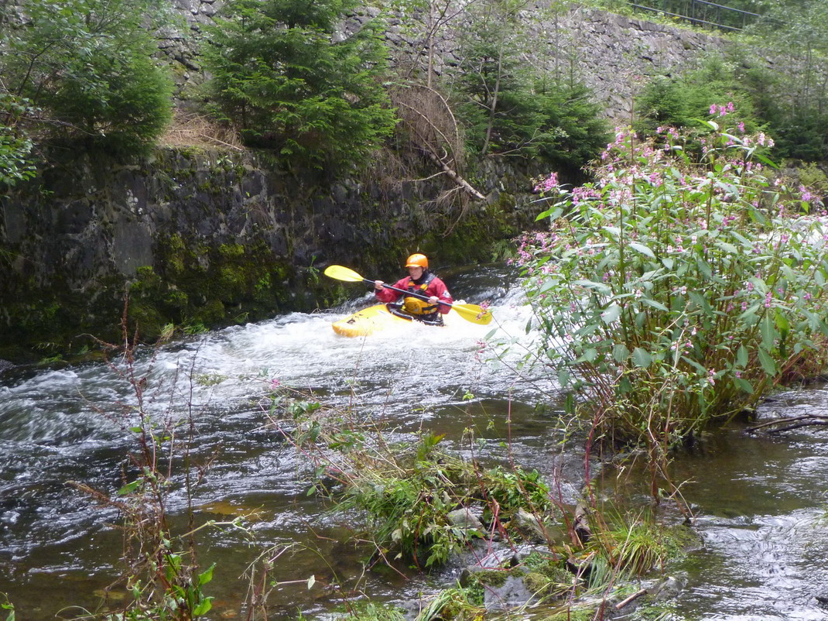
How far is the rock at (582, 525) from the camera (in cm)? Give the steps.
Opposite edges: (577, 504), (586, 542)
Physical size: about 15.6 cm
Apparent size = sqrt((586 - 577)^2 + (542 - 504)^2) = 39 px
Focal length: about 1260 px
Depth = focal length * physical size / apparent size = 1260 * 15.6 / 39 = 504.0 cm
